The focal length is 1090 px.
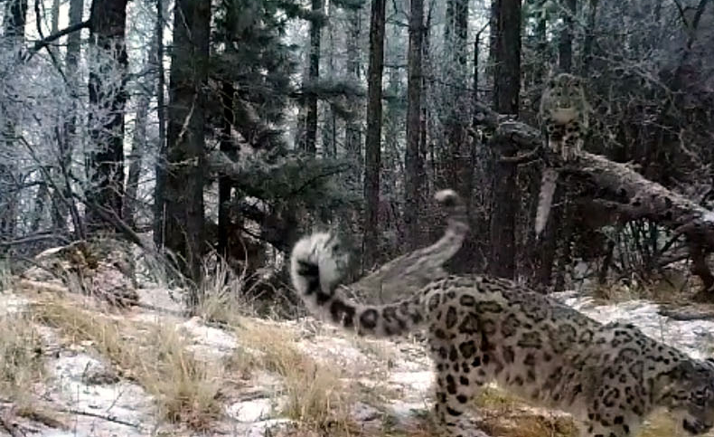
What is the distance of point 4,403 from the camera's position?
373 centimetres

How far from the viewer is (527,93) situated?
1190cm

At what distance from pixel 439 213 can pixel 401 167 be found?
2846 millimetres

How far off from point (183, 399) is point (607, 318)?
3265mm

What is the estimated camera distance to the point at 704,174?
888 cm

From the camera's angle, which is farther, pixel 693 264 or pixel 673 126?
pixel 673 126

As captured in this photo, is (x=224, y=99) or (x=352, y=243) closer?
(x=352, y=243)

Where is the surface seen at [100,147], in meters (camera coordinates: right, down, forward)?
(-2.00, -0.55, 8.50)

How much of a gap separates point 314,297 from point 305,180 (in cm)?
715

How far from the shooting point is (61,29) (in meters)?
9.25

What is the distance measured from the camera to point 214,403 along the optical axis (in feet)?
13.3

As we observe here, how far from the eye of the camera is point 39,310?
4.84 m

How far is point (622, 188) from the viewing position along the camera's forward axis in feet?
24.9

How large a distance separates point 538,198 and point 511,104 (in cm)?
90

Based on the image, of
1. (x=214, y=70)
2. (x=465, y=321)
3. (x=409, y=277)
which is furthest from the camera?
(x=214, y=70)

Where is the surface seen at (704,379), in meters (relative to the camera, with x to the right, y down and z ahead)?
(1.29, 0.60, 4.09)

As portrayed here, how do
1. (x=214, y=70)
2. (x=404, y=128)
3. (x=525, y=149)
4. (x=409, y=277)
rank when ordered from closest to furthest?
(x=409, y=277) → (x=525, y=149) → (x=214, y=70) → (x=404, y=128)

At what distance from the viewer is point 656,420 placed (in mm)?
4310

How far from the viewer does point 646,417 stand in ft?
13.6

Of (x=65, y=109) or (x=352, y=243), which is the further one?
(x=352, y=243)

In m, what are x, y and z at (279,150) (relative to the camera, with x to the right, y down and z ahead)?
(-0.86, -0.75, 12.10)

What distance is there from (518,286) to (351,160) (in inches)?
319

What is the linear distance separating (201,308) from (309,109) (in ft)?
25.3
